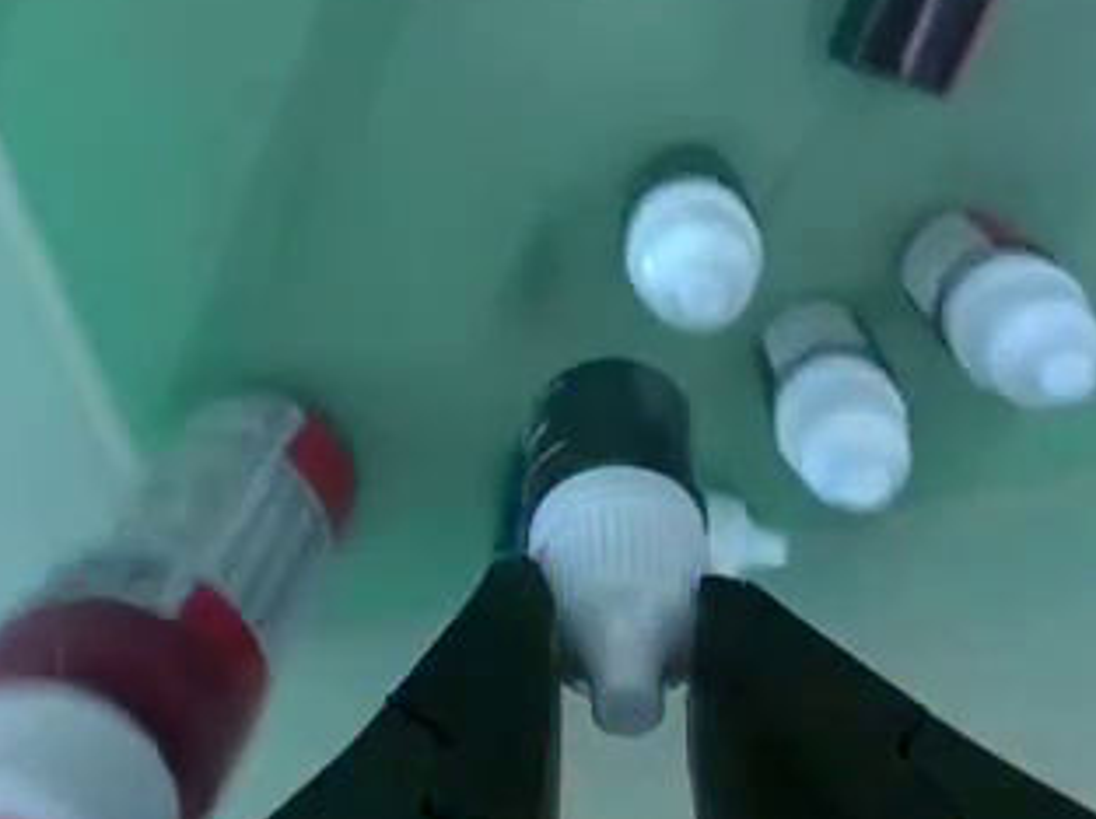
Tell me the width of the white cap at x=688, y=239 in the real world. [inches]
The width of the white cap at x=688, y=239 is 0.7in.
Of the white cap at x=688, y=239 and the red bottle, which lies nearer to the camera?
Looking at the white cap at x=688, y=239 and the red bottle, what sits nearer the lens is the red bottle.
